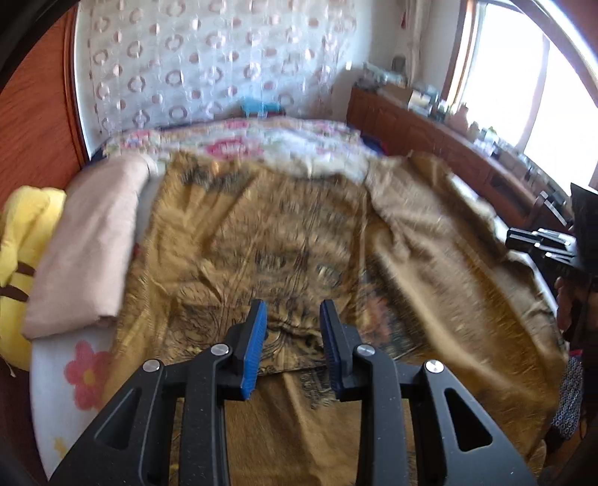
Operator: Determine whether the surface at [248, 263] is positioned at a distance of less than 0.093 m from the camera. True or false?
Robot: false
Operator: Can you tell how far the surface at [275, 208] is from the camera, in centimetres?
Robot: about 23 cm
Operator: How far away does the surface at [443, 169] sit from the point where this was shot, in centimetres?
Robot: about 32 cm
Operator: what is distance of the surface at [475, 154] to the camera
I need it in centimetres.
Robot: about 98 cm
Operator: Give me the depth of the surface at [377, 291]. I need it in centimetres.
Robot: about 18 cm
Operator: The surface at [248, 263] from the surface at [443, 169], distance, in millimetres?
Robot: about 359 mm
